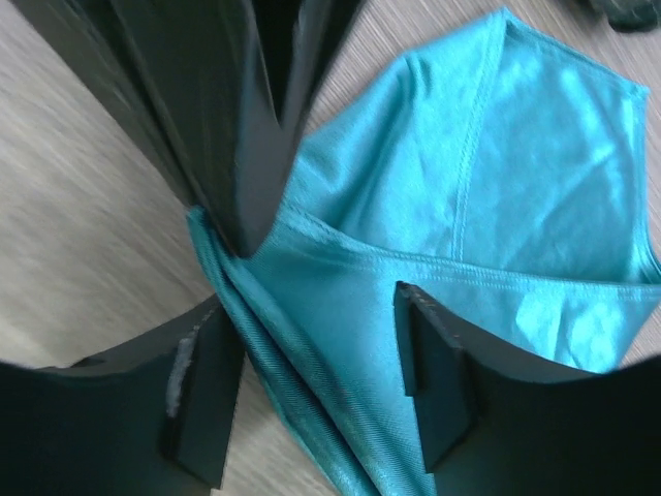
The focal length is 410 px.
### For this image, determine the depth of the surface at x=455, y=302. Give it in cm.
20.0 centimeters

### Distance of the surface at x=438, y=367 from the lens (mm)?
103 millimeters

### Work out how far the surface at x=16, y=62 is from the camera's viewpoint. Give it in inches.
5.3 inches

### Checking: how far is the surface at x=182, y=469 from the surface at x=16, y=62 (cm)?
14.0 centimeters

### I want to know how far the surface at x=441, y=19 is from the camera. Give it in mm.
218 millimeters

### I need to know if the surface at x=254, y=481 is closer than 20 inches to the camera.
yes

